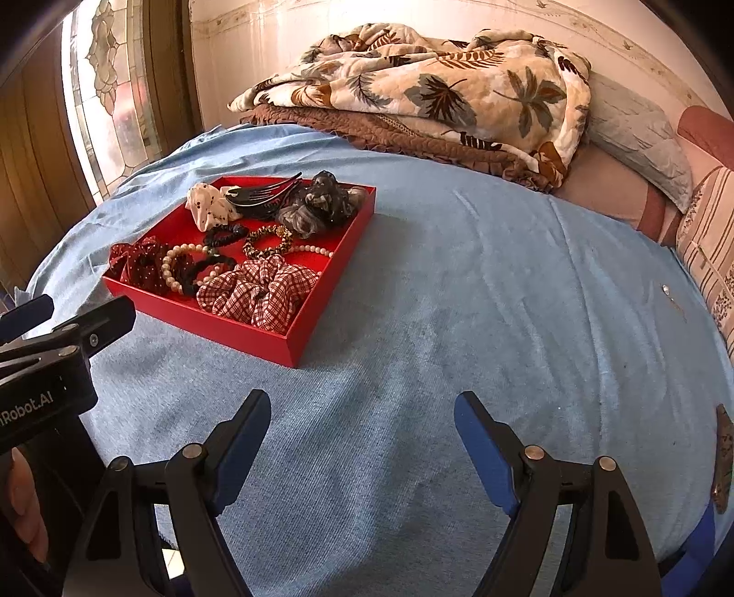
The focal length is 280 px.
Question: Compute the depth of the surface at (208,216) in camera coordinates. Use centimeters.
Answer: 28.5

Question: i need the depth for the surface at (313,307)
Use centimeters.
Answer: 20.1

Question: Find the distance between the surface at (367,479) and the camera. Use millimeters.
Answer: 140

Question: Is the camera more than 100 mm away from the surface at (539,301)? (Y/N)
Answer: Y

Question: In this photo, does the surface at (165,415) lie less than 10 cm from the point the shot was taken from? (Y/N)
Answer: N

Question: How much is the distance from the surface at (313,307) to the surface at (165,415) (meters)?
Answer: 0.137

